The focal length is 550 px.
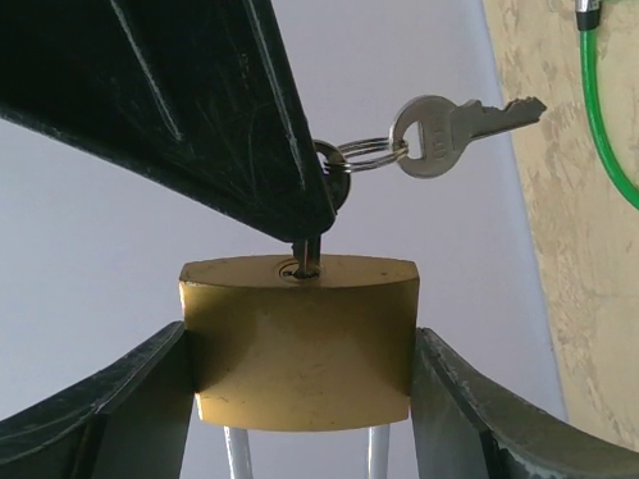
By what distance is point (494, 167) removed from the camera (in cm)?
78.3

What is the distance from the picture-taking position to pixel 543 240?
2.375 feet

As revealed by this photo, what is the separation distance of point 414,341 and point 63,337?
25.73 inches

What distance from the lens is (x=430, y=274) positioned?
0.773 metres

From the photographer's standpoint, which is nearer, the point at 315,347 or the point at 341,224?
the point at 315,347

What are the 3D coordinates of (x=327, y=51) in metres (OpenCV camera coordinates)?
(0.011, -0.253, 0.745)

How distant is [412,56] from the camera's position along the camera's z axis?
76.3 cm

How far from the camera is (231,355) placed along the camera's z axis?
0.131 metres

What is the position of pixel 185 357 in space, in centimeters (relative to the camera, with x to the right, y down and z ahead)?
(-3.1, 2.8, 12.9)

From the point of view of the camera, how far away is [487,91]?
30.68 inches

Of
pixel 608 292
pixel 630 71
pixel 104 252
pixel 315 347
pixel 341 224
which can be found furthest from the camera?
pixel 341 224

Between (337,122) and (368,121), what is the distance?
0.043 meters

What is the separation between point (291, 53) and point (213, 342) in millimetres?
666

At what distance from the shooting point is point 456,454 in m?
0.089

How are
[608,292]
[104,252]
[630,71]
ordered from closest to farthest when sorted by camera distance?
[630,71] → [608,292] → [104,252]

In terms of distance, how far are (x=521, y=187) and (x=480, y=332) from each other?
0.213 meters

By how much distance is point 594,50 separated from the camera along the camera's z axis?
1.801ft

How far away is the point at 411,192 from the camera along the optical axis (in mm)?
766

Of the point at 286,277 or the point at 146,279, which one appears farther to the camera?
the point at 146,279

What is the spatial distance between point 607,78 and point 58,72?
1.868ft

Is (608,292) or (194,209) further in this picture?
(194,209)

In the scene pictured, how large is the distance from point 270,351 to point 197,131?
5.4 cm

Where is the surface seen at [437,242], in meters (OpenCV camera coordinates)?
(0.166, 0.005, 0.774)
